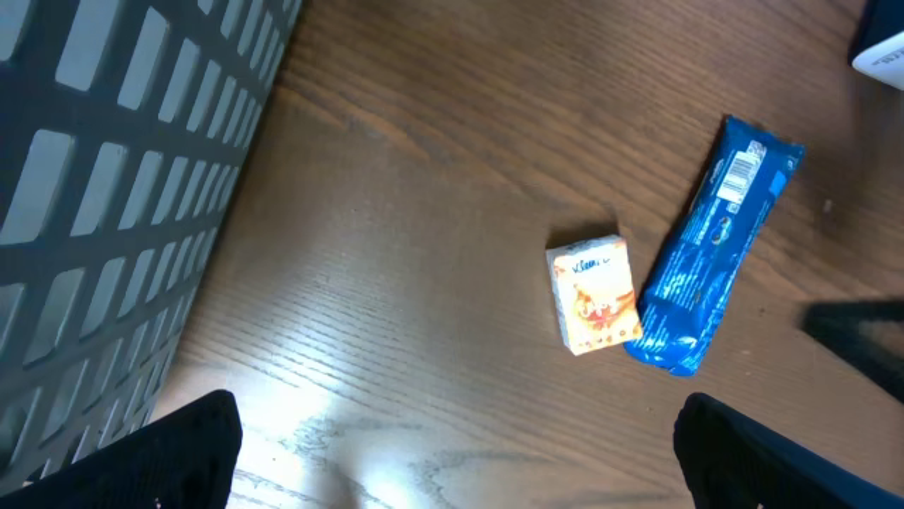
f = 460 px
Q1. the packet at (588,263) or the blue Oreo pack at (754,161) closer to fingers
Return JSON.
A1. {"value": "packet"}

